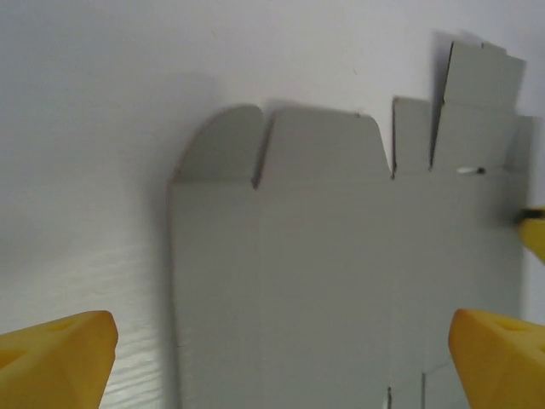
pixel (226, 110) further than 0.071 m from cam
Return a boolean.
True
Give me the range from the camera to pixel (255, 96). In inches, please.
Pixel (255, 96) sits about 6.0 in away.
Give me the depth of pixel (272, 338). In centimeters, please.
It's about 16.6 cm away.
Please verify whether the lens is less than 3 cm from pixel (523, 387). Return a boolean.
False
